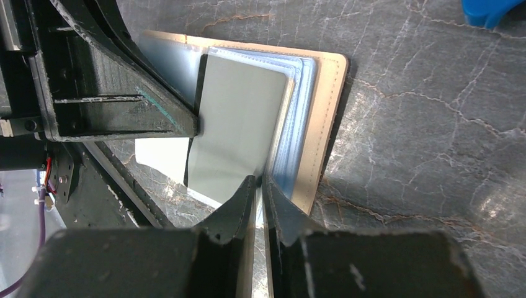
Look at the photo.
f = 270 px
<question>How far must I push the gripper forward so the fingertips line up with the grey-teal credit card at pixel x=242, y=118? (in centimeters) Return JSON.</question>
<answer>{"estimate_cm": 3.1}</answer>
<question>Fingertips to the card holder at pixel x=330, y=118, what's the distance? (in centimeters) Return JSON.</question>
<answer>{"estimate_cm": 5.1}</answer>
<question>How far sideways must you move the gripper to be aligned with the grey-teal credit card at pixel x=242, y=118? (in centimeters) Return JSON. Use signs: + is right.</question>
<answer>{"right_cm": -1.0}</answer>
